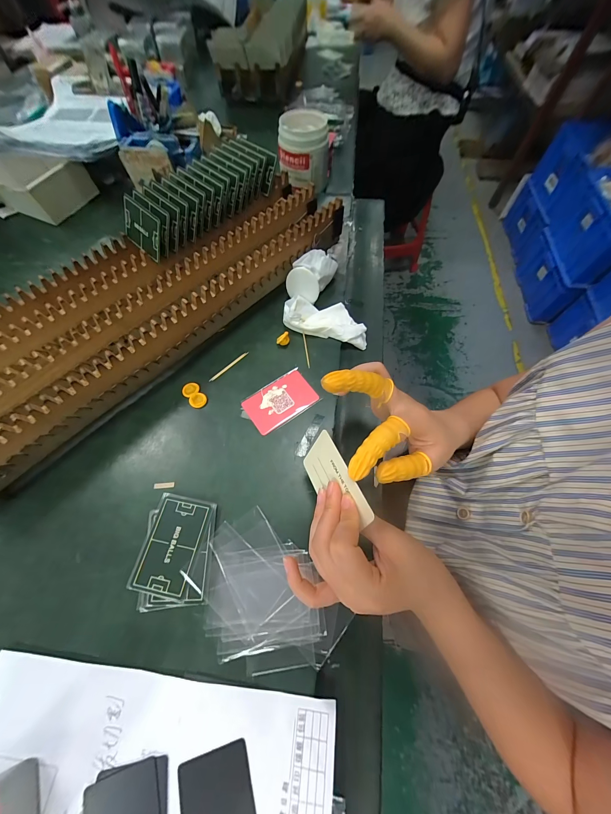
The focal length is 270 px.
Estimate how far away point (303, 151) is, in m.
0.481
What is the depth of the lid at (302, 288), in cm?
38.6
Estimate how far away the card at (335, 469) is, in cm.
23.5
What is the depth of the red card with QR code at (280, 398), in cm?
34.1
